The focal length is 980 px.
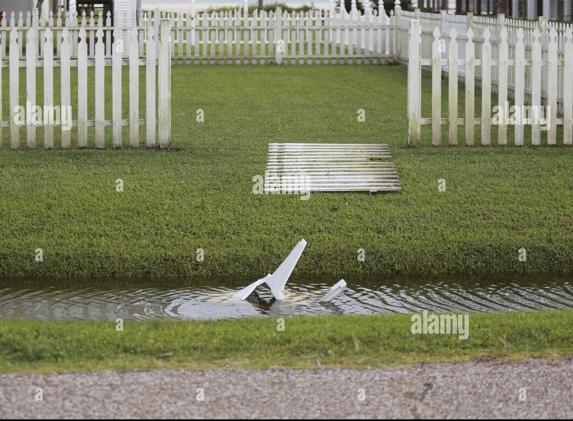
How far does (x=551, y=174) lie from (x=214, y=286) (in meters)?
4.37

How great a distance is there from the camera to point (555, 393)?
484 cm

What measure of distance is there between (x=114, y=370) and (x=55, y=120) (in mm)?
6655

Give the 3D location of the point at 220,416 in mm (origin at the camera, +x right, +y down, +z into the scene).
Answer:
(-305, 952, 4506)

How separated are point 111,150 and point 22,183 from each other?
1825 mm

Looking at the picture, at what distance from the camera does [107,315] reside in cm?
678

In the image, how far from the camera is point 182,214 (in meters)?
8.76

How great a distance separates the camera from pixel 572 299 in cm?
728

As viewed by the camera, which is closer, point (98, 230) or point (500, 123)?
point (98, 230)

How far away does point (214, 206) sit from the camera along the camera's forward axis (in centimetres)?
902

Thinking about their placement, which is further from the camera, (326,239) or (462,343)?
(326,239)

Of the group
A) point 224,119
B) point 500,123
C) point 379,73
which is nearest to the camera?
point 500,123

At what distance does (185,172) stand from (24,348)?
4.90 metres

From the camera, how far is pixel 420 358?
535 cm

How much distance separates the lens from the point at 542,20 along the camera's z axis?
1566cm

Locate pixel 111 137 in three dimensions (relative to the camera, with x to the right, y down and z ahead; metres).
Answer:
(-2.23, -0.93, 12.44)

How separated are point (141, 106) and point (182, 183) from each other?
19.2 ft

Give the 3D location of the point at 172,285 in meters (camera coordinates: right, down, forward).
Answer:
(-0.89, 0.59, 7.63)

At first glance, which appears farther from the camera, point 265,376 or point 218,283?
point 218,283

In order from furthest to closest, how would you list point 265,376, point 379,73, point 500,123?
1. point 379,73
2. point 500,123
3. point 265,376

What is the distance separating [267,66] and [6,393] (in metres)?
20.7

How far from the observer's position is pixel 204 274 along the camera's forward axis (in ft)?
25.7

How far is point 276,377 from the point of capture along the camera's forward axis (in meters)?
5.00
